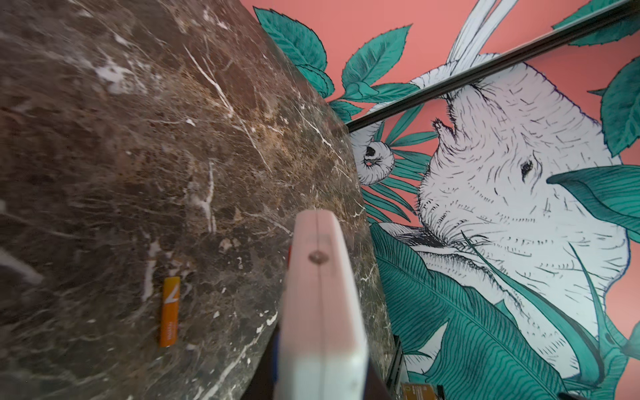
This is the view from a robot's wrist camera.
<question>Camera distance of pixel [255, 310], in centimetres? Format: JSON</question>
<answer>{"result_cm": 24.4}</answer>
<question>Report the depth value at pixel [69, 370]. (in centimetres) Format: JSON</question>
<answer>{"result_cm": 12.1}</answer>
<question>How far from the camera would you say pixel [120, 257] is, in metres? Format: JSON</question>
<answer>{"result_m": 0.152}</answer>
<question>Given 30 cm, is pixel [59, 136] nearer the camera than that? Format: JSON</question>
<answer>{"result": true}</answer>
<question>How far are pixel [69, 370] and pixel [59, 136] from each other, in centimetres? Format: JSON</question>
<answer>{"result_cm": 12.7}</answer>
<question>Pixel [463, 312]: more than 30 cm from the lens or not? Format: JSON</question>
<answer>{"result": true}</answer>
